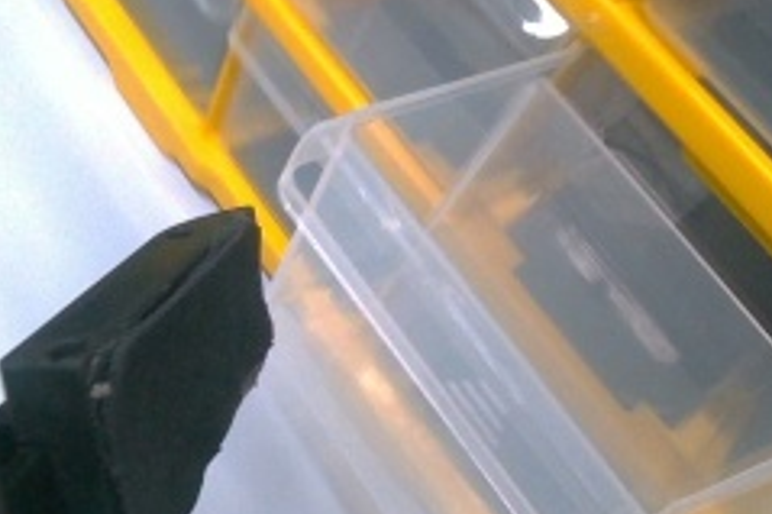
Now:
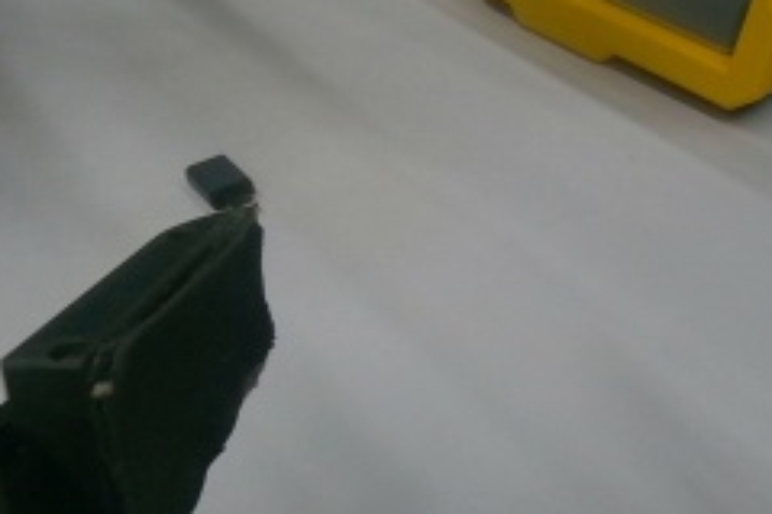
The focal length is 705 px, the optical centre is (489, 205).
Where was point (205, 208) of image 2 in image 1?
out of view
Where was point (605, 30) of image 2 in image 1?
hidden
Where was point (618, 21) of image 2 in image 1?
hidden
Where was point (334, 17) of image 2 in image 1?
hidden
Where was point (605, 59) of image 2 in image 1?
hidden
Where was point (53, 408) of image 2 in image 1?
on the gripper
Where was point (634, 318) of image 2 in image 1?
out of view
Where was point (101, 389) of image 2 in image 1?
on the gripper
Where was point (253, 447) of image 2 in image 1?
out of view
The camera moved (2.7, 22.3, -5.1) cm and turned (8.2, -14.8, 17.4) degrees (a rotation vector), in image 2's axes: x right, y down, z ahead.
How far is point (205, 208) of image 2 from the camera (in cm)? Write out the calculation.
Same point in image 1: out of view, so can't triangulate
Estimated depth ≈ 22.5 cm
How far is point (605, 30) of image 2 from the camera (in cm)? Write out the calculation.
Same point in image 1: hidden, so can't triangulate
Estimated depth ≈ 31.8 cm
